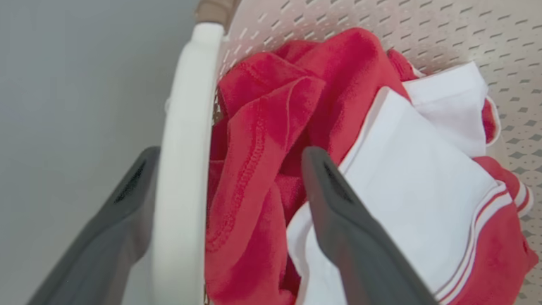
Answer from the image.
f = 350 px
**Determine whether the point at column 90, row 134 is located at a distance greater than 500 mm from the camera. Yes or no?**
No

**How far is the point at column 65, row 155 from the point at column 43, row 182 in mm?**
21

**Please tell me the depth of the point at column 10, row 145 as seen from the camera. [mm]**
192

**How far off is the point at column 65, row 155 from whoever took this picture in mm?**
203

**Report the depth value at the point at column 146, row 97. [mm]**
221

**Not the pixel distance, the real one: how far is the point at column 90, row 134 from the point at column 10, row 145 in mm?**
49

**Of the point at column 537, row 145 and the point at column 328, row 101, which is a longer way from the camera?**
point at column 537, row 145

